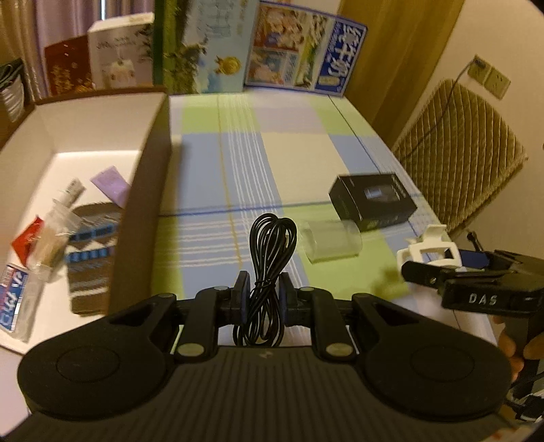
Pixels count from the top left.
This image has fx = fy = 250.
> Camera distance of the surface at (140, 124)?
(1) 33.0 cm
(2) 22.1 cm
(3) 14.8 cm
1
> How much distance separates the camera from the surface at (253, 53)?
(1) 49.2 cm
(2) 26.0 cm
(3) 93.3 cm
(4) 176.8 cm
1
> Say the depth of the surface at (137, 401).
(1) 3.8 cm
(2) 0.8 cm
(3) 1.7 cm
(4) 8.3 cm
1
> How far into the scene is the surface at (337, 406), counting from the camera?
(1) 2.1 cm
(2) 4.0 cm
2
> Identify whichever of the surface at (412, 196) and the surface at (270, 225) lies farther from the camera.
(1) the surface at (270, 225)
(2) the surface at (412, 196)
2
